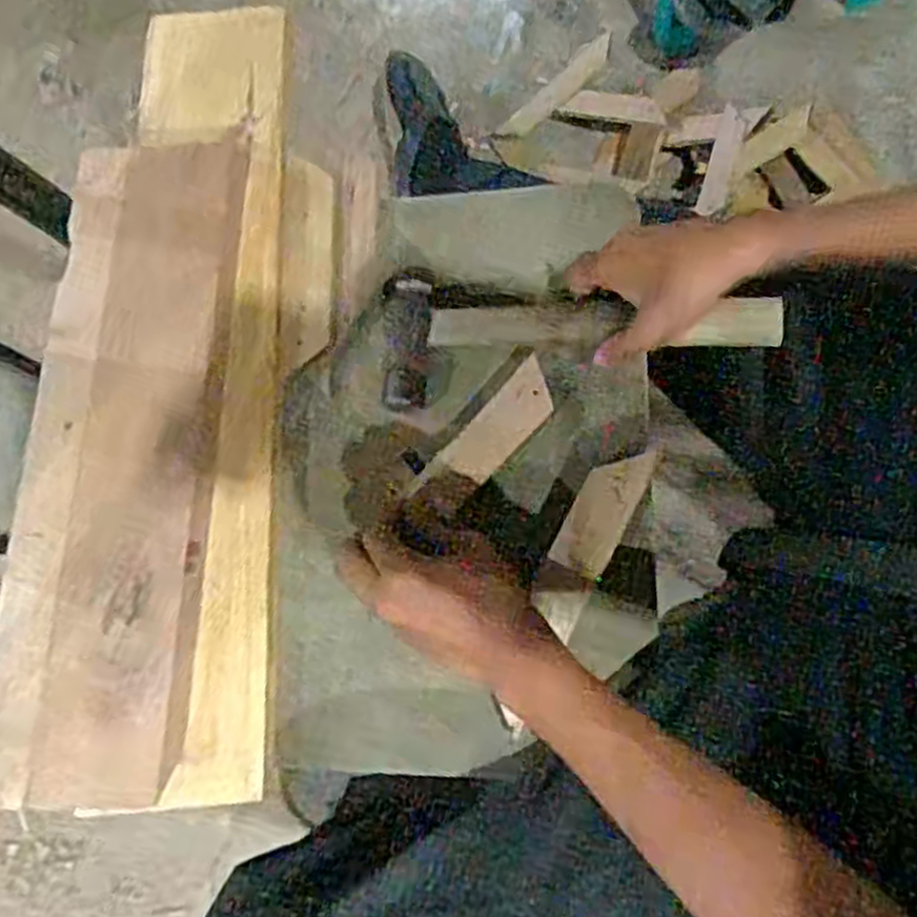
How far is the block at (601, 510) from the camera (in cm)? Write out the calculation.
Opposite edges: (651, 451), (583, 583)
Real size ≈ 9.2 cm
Size in the image = sqrt((651 - 583)^2 + (583 - 451)^2) = 148 px
Focal length ≈ 810 px
Depth = focal length * real size / size in the image = 810 * 9.2 / 148 = 50.4 cm
